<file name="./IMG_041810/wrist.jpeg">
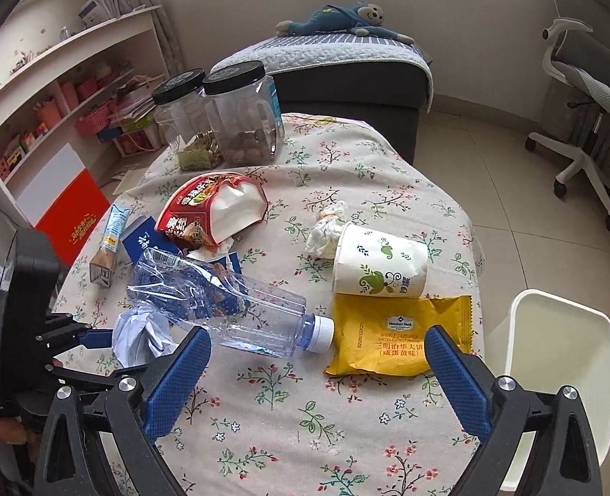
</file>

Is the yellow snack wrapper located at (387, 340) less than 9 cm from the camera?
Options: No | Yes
No
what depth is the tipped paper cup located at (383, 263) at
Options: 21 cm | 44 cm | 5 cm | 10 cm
21 cm
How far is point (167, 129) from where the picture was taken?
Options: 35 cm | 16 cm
35 cm
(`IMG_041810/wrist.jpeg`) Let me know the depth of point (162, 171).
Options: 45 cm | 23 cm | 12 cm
45 cm
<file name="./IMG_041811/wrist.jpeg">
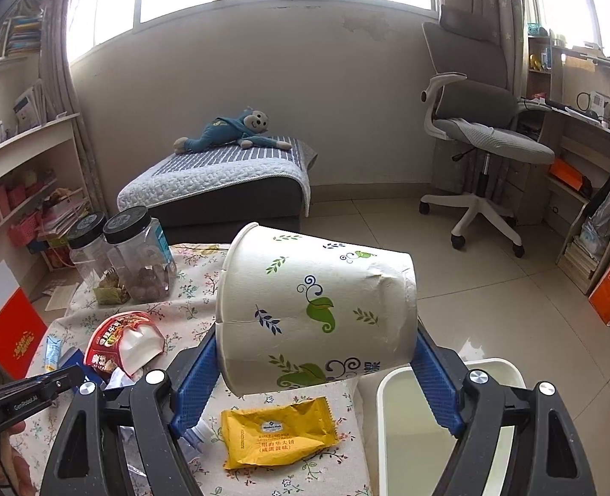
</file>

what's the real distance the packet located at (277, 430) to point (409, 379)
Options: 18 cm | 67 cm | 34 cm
18 cm
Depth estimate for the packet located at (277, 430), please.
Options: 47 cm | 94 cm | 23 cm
23 cm
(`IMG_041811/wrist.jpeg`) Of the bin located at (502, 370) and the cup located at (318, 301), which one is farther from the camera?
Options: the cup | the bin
the bin
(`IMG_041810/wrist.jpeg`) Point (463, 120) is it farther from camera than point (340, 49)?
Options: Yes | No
Yes
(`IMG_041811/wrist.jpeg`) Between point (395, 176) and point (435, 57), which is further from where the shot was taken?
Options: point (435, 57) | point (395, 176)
point (395, 176)
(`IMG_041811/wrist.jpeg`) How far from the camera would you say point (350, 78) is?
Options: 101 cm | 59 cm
101 cm
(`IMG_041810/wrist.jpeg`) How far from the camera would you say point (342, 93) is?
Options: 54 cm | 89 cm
54 cm
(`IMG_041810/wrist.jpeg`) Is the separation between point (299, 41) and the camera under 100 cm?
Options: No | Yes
Yes
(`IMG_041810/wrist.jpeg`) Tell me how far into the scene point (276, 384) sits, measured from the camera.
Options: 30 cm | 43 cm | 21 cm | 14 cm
21 cm
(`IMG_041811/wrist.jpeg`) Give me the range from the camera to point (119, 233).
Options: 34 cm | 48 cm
34 cm
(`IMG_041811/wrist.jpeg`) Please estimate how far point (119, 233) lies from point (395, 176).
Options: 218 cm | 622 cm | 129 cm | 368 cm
129 cm
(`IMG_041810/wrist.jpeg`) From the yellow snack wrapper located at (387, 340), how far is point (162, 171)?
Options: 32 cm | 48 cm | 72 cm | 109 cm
48 cm
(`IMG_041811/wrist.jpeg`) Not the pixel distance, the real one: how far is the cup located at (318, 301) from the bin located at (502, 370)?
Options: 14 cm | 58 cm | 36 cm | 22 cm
36 cm
